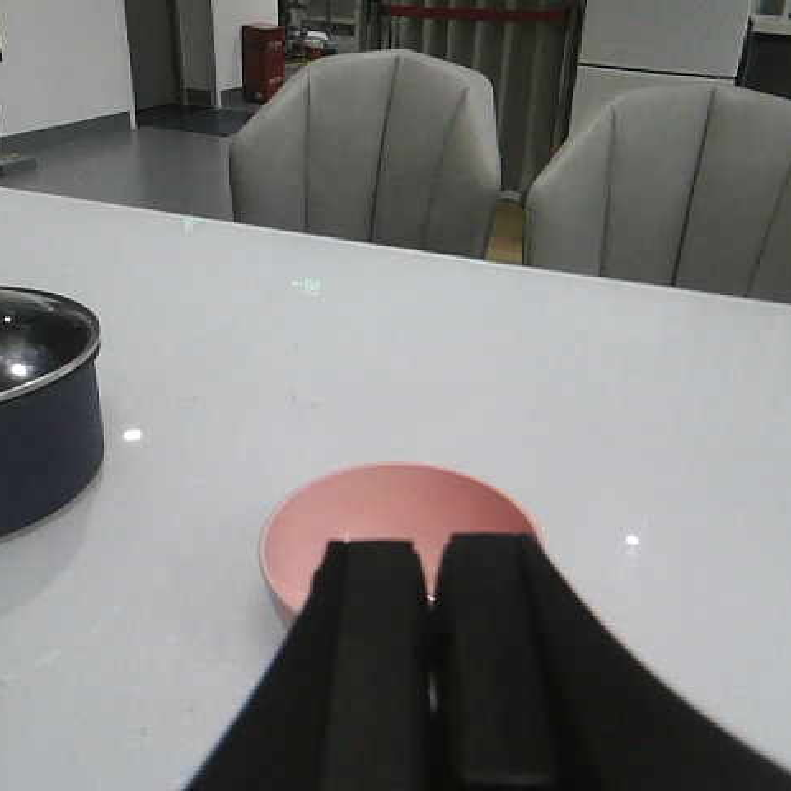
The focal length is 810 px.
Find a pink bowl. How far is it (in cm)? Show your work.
Pixel: (422, 503)
Edge pixels: (261, 557), (517, 504)
Apparent size = sqrt((517 - 261)**2 + (557 - 504)**2) = 261 px
Actual size ~ 13.2 cm
Distance = focal length * actual size / apparent size = 810 * 13.2 / 261 = 41.0 cm
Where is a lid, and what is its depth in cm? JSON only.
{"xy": [9, 341], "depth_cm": 48.0}
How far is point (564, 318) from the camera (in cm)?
80.8
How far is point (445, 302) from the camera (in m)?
0.831
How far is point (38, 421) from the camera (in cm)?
44.8
